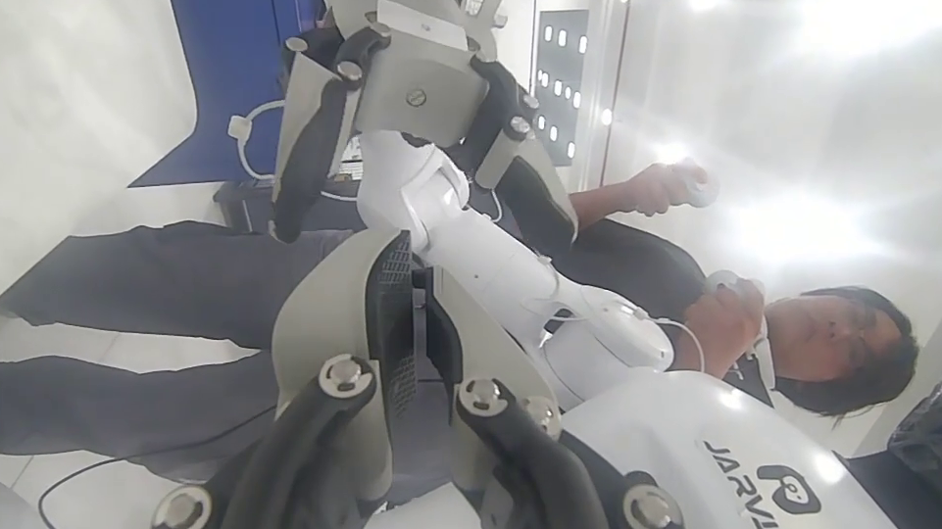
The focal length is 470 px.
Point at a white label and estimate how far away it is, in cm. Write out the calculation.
Pixel: (391, 14)
Endpoints: (377, 10), (467, 40)
Apparent size = sqrt((467 - 377)^2 + (40 - 10)^2) = 95 px
Physical size ≈ 3.9 cm
Depth = focal length * physical size / apparent size = 470 * 3.9 / 95 = 19.3 cm
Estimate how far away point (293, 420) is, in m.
0.082
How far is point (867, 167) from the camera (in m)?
4.179
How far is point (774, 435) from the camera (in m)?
0.295
